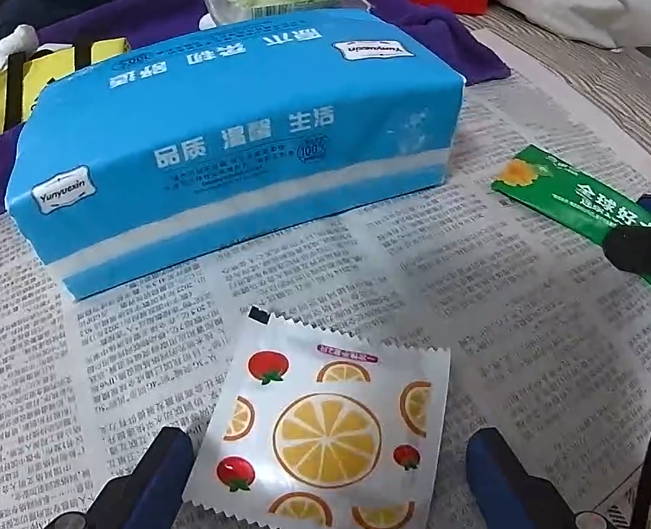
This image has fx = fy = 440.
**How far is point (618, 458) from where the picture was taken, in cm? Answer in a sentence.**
Point (618, 458) has a depth from the camera of 10.4 cm.

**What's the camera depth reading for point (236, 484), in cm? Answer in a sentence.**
The camera sees point (236, 484) at a depth of 10.5 cm.

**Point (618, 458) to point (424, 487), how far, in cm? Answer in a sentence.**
The real-world distance between point (618, 458) and point (424, 487) is approximately 6.4 cm.

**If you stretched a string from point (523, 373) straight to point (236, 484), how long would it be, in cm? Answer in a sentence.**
Point (523, 373) and point (236, 484) sit about 9.2 cm from each other.

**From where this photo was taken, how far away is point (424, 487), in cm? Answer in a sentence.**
The camera sees point (424, 487) at a depth of 10.4 cm.

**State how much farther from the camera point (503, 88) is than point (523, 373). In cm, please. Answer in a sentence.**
The difference in camera distance, point (503, 88) minus point (523, 373), is 12.2 cm.

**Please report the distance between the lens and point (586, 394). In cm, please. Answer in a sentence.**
Measured from the camera, point (586, 394) is 11.8 cm away.

